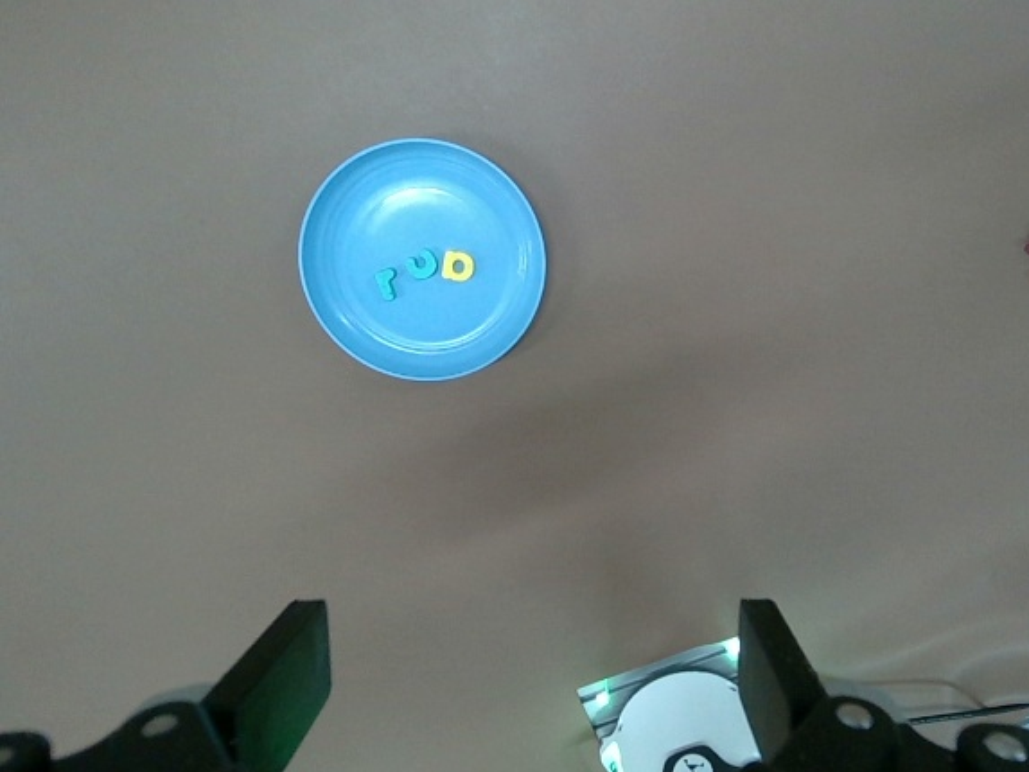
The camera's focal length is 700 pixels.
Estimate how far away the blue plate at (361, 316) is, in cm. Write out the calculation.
Real size: about 19.9 cm
Edges: (334, 171), (511, 347)
Apparent size = sqrt((511 - 334)^2 + (347 - 171)^2) = 250 px
Depth = focal length * real size / apparent size = 700 * 19.9 / 250 = 55.7 cm
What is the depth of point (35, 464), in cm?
60.9
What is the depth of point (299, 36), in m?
0.535
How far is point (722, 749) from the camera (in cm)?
64.0
